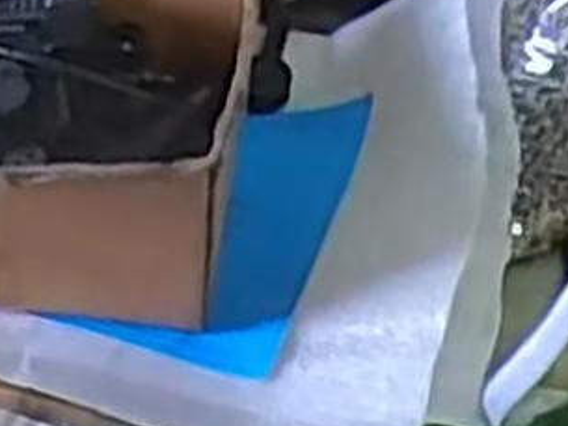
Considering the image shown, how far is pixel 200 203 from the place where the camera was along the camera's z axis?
1.368 ft

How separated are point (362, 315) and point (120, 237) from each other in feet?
0.256

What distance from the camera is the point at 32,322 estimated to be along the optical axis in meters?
0.452

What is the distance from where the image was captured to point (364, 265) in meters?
0.463

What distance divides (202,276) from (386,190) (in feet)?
0.254

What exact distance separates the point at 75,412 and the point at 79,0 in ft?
0.463

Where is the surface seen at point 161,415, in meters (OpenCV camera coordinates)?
(-0.036, 0.060, 0.434)

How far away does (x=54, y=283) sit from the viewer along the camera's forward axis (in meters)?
0.446

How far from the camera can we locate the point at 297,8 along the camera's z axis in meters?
0.589

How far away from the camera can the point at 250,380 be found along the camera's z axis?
1.444 feet

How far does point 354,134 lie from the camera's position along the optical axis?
0.507 m

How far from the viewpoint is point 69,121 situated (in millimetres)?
450

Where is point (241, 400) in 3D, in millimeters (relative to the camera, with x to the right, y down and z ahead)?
(-13, 55, 433)

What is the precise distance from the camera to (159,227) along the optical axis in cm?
42.2

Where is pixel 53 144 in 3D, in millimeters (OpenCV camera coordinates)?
(-70, -21, 445)
